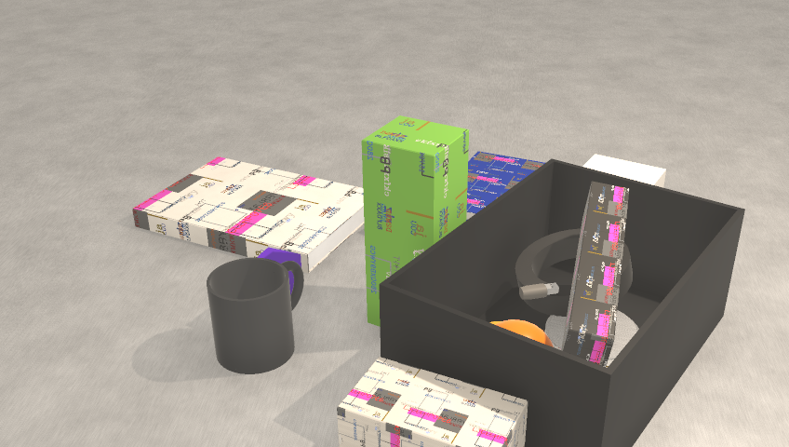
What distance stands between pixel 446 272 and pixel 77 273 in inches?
16.92

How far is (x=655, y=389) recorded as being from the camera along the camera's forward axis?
28.09 inches

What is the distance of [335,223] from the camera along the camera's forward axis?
0.992m

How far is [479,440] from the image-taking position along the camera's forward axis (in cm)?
60.9

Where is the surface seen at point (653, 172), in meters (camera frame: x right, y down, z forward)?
(0.309, -0.060, 1.032)

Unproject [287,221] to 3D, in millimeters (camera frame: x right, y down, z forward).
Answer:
(-123, -3, 998)

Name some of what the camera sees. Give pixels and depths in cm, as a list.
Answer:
- book [255, 210]: 102.1 cm
- box [409, 195]: 76.4 cm

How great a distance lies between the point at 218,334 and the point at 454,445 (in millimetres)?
276

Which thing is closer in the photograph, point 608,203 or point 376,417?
point 376,417

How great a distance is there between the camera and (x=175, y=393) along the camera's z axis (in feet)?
2.521

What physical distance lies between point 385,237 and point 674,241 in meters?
0.291

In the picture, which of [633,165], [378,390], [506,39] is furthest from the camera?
[506,39]

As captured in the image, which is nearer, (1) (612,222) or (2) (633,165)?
(1) (612,222)

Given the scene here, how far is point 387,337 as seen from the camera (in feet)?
2.360

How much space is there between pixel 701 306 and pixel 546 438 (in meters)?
0.212

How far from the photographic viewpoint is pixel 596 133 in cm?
127.7

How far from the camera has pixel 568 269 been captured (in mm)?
938

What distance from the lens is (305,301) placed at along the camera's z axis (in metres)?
0.895
